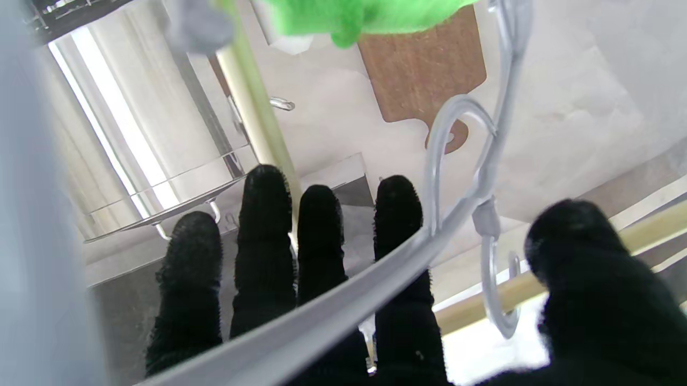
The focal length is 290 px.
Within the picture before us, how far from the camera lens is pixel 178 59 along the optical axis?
13.56 inches

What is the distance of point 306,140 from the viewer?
1.234 feet

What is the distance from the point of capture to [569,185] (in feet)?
1.509

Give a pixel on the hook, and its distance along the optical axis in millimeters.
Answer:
(496, 299), 152 millimeters

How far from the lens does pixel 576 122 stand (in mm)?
434

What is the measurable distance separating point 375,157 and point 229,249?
234 mm

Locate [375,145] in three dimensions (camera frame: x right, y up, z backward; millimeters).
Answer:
(54, 70, -393)

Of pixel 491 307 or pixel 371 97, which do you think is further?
pixel 371 97

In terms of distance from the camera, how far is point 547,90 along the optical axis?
413 millimetres

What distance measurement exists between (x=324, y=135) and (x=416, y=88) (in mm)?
136

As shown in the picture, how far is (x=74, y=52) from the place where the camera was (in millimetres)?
339

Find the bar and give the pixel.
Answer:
(538, 289)

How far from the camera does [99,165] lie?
37.1cm

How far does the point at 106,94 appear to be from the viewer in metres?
0.352

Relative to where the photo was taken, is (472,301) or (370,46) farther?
(370,46)

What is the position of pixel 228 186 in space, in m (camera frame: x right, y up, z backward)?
(-0.138, 0.013, -0.380)

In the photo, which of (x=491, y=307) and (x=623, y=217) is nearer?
(x=491, y=307)

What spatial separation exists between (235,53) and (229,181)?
0.889 feet

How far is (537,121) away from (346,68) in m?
0.288
